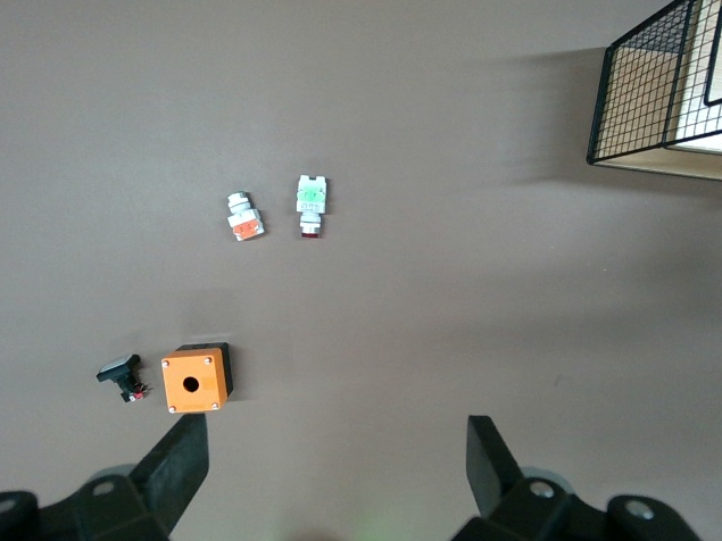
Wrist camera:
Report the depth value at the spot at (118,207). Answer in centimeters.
Around 62.1 cm.
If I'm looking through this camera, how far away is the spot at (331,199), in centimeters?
Around 62.0 cm.
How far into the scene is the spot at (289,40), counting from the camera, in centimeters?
Around 59.4 cm.
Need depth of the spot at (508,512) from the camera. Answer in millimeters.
Around 96 mm.
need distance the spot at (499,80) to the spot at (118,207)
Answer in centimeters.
Around 55.9 cm.
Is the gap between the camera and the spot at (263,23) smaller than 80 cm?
Yes.
